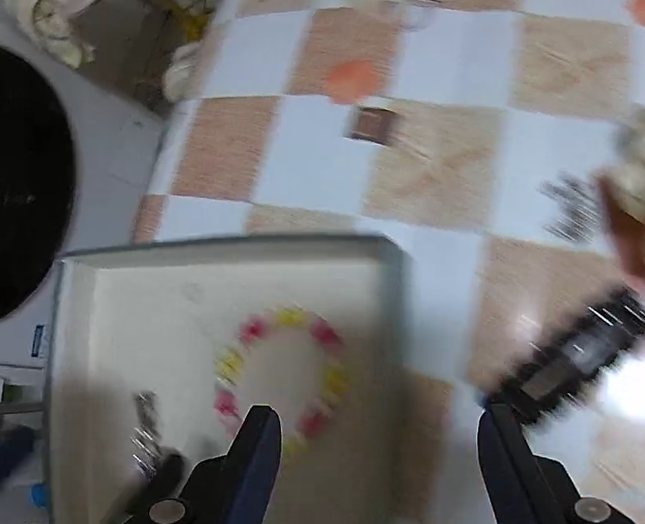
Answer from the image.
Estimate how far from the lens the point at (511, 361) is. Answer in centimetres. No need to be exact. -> Around 19 cm
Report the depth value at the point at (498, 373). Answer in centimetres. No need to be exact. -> Around 19 cm
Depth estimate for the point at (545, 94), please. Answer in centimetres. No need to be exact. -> Around 21 cm
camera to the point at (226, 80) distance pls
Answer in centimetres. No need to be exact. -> Around 30 cm
